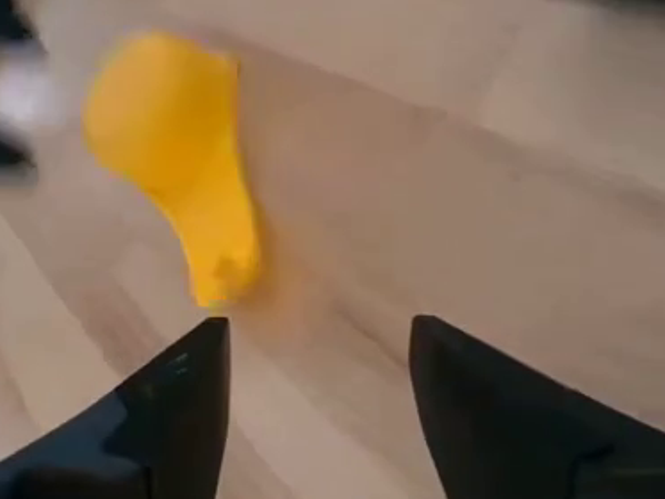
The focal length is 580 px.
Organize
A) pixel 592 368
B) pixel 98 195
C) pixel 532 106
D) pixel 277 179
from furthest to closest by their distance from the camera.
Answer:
pixel 98 195 > pixel 277 179 > pixel 532 106 > pixel 592 368

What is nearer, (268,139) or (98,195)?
(268,139)

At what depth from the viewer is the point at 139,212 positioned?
24.0 cm

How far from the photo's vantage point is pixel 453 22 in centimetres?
18.2

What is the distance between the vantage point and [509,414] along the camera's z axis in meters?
0.073

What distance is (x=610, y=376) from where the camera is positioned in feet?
0.432

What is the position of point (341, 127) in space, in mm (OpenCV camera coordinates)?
(2, -41, 194)

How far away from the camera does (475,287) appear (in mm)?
153

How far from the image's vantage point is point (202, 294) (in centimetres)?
19.2

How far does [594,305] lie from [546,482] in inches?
3.20

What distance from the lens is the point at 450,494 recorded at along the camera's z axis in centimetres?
9.1

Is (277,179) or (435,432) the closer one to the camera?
(435,432)

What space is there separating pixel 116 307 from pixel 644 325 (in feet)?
0.607

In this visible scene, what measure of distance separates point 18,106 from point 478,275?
311 millimetres

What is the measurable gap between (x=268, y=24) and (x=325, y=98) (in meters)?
0.053

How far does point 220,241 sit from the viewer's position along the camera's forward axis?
19.7cm

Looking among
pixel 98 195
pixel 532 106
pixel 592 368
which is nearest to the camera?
pixel 592 368

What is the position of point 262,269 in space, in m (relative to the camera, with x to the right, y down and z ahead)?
(-0.024, 0.007, 0.194)

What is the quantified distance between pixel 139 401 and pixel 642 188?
122 millimetres

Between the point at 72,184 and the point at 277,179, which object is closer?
the point at 277,179

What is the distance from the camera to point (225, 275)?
0.188 metres

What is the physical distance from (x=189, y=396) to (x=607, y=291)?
4.05 inches

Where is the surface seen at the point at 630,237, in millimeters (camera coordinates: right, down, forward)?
(67, -3, 138)
